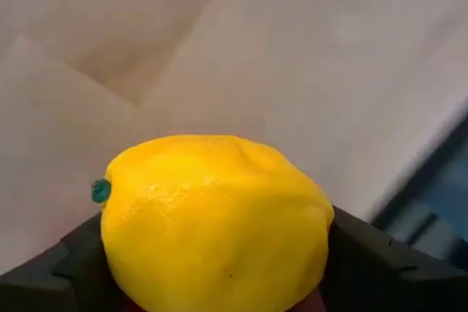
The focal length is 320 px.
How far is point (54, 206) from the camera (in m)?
0.126
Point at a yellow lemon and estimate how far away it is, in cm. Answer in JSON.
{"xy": [216, 232], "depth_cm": 7.0}
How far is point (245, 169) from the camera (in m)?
0.075
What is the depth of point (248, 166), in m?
0.076
